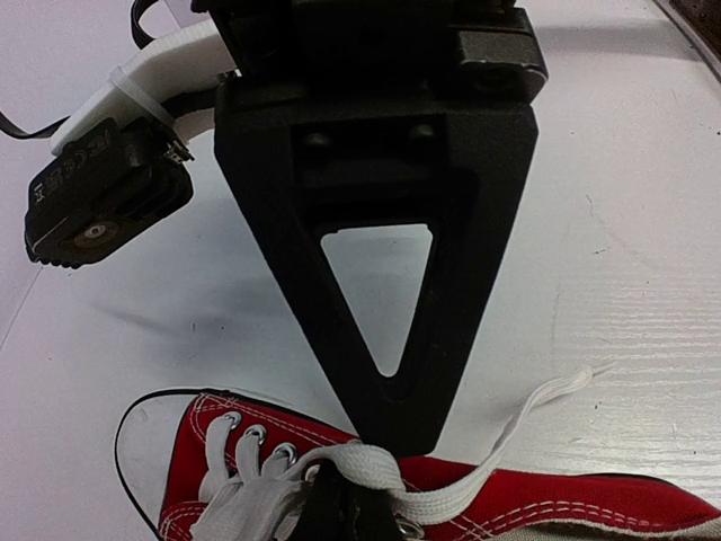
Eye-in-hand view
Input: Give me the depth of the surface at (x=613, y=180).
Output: 7.3 in.
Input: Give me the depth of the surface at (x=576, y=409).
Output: 5.2 in.
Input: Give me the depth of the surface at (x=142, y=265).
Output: 11.4 in.
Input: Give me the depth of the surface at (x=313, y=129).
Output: 2.6 in.
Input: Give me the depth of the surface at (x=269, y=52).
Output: 2.6 in.
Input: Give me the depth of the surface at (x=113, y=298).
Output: 11.0 in.
